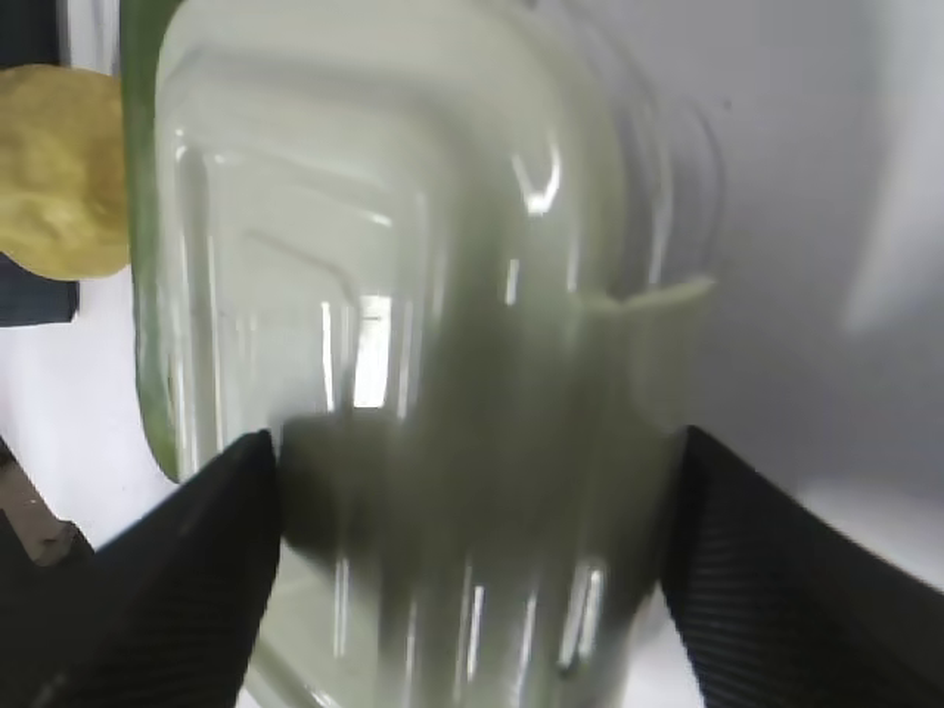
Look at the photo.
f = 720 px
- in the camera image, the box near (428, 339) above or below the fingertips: Above.
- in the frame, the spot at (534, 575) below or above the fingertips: Below.
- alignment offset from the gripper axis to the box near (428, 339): Left: 0.5 cm / up: 3.4 cm.
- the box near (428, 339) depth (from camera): 9.2 cm.
